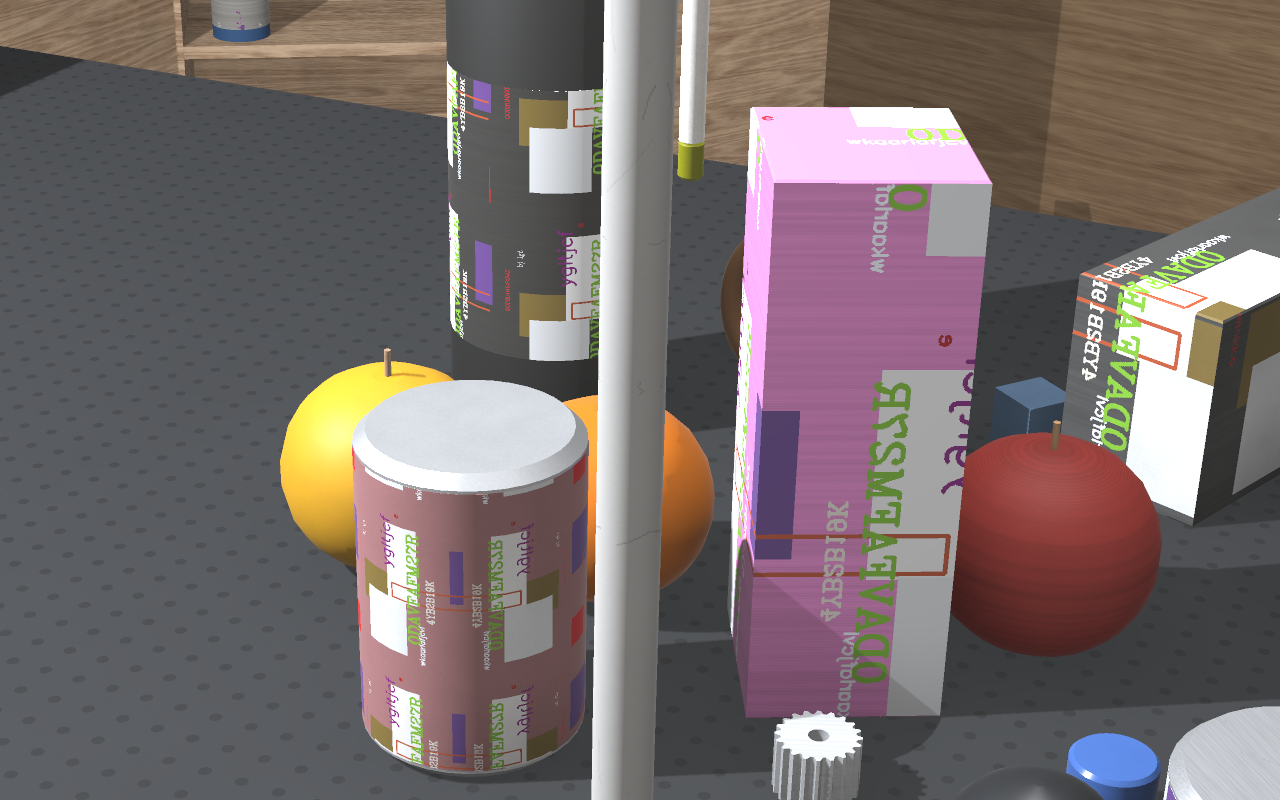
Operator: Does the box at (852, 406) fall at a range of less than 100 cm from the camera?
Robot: Yes.
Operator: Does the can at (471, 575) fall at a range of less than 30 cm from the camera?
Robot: No.
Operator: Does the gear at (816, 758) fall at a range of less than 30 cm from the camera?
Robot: No.
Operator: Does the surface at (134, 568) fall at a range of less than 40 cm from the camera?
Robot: No.
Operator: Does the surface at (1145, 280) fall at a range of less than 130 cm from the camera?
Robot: Yes.
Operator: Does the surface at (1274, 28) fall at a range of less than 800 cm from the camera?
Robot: Yes.
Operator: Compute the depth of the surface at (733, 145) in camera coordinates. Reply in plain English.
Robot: The depth is 267 cm.
